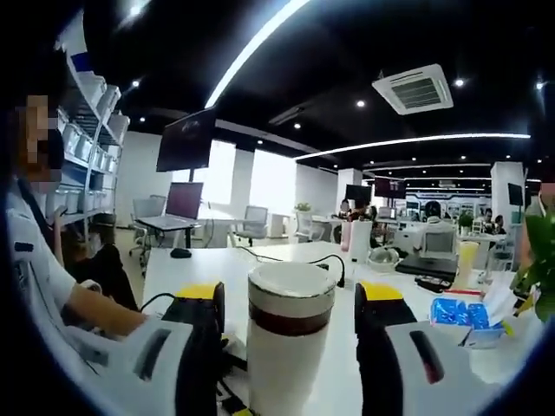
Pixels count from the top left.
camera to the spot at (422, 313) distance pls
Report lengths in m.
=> 0.327 meters
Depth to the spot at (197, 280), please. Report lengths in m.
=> 0.497 meters
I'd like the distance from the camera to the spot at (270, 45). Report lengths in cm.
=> 171.1 centimeters
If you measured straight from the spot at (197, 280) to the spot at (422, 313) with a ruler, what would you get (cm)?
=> 68.3 centimeters
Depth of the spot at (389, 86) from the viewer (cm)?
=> 172.7 centimeters
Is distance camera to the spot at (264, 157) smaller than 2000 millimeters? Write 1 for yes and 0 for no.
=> 0
